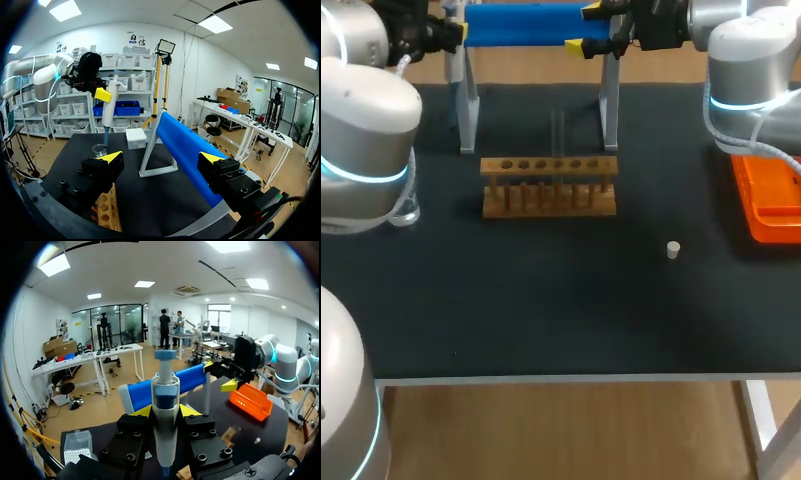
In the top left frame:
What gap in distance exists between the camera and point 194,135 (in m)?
0.179

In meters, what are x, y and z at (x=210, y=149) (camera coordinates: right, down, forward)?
(0.071, 0.048, 0.138)

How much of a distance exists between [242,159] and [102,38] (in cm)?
373.8

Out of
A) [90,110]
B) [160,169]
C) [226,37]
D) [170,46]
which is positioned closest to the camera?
[160,169]

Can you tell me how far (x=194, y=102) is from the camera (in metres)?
2.364

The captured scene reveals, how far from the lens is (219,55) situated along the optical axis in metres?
2.621

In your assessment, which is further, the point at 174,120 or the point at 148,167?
the point at 148,167

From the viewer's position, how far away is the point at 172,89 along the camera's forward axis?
249.2 centimetres

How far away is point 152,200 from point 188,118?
277.1 centimetres

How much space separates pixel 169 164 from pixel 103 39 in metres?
2.597

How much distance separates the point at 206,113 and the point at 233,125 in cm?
97.4

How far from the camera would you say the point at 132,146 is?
0.535 meters

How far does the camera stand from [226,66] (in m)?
2.812

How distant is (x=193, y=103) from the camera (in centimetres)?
243.0

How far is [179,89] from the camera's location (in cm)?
254.8

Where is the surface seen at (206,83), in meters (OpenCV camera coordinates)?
(1.287, -0.955, 2.757)

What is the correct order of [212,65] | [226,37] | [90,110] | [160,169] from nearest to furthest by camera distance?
[160,169], [90,110], [226,37], [212,65]

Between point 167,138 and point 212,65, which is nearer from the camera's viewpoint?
point 167,138

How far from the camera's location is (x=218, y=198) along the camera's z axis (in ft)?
0.293

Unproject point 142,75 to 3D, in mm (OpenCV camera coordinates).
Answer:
(-298, -622, 1520)

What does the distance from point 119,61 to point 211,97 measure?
271.1 centimetres

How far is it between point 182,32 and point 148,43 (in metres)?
1.026

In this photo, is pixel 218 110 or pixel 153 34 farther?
pixel 153 34
